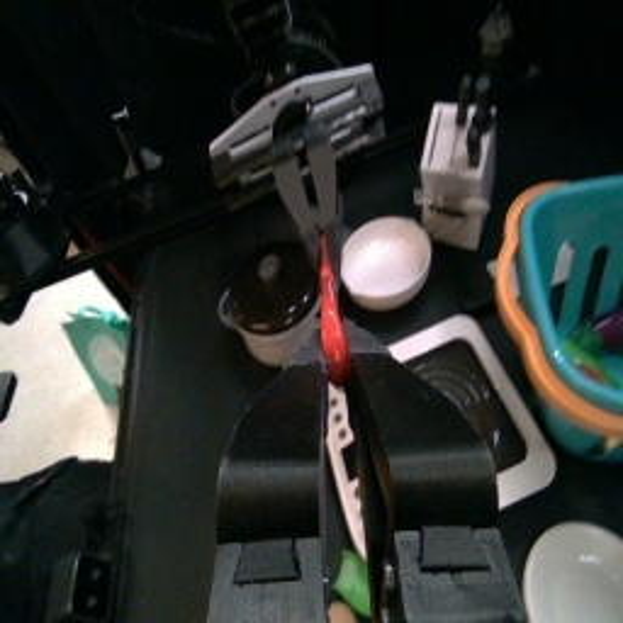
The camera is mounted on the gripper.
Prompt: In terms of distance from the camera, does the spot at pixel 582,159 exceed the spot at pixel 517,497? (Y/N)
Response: Y

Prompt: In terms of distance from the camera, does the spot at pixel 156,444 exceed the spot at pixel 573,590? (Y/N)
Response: Y

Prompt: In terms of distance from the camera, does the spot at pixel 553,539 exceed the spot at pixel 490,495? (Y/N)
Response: Y

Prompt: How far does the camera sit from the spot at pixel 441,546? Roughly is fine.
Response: around 7 centimetres

